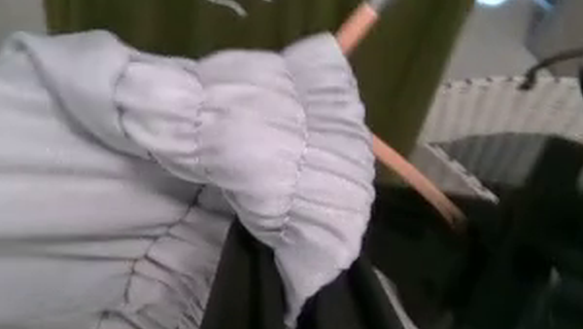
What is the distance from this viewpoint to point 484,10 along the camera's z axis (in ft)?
6.48

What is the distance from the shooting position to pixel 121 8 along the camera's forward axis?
2.375ft

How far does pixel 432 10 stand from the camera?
48.7cm

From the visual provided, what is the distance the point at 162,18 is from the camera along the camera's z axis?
692 mm

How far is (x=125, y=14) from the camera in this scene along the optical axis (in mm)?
721

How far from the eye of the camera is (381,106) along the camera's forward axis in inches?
22.03

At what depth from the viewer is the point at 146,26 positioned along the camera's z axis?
71.6cm

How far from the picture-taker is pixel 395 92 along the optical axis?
1.784 feet

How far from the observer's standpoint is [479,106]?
1.14 m
